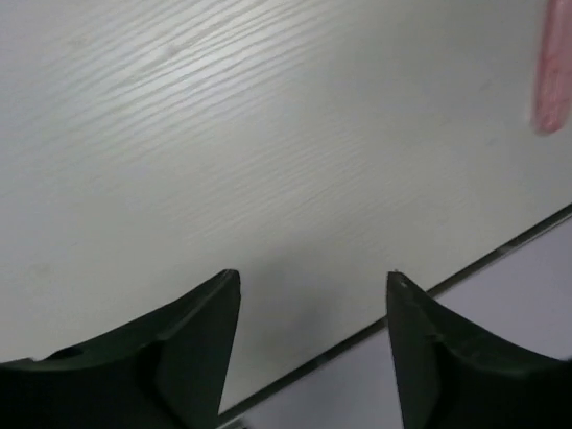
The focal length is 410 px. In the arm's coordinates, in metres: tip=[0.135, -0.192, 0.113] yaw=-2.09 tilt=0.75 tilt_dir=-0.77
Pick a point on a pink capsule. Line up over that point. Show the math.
Pink capsule: pixel (562, 57)
Where the gripper would land: (279, 234)
Error right in the image ≈ 0.179 m
Error up in the image ≈ 0.109 m
Image right, in the arm's axes = (cos(yaw), sin(yaw)) = (cos(-2.09), sin(-2.09)) = (-0.496, -0.868)
Image up, in the arm's axes = (-sin(yaw), cos(yaw)) = (0.868, -0.496)
Move = error right × image right + error up × image up = 0.179 × (-0.496, -0.868) + 0.109 × (0.868, -0.496) = (0.006, -0.209) m
Goal = tip + move = (0.135, -0.192) + (0.006, -0.209) = (0.141, -0.401) m
Distance to move = √(0.006² + (-0.209)²) = 0.209 m
Lined up before moving (within 0.02 m)? 0.209 ≥ 0.02, so no
